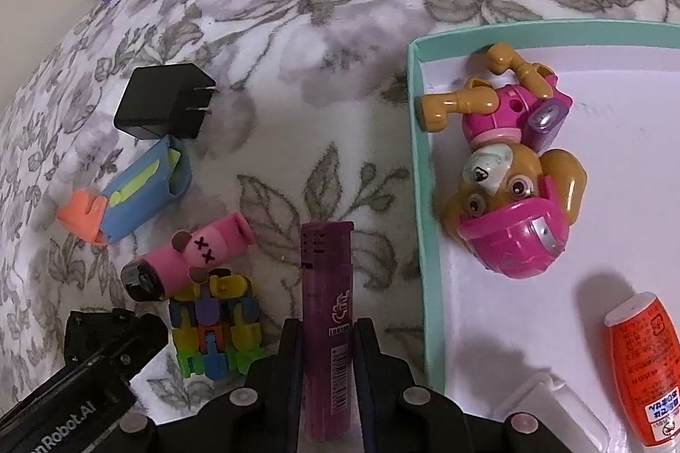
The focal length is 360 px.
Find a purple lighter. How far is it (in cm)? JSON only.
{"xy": [326, 320], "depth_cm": 11.0}
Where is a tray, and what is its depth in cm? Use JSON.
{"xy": [423, 210], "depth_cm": 10.4}
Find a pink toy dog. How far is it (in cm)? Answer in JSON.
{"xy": [510, 182], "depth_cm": 8.8}
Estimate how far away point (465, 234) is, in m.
0.093
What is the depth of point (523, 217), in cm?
8.1
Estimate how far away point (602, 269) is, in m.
0.098
